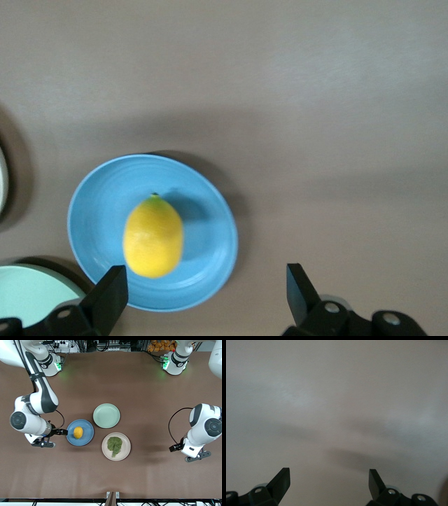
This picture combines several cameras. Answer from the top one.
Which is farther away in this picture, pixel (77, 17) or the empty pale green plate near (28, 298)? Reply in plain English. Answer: The empty pale green plate near (28, 298), it's more distant.
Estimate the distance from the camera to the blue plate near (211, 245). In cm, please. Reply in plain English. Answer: Somewhere near 32.2 cm.
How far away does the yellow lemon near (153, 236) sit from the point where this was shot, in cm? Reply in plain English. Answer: 26.9 cm, roughly.
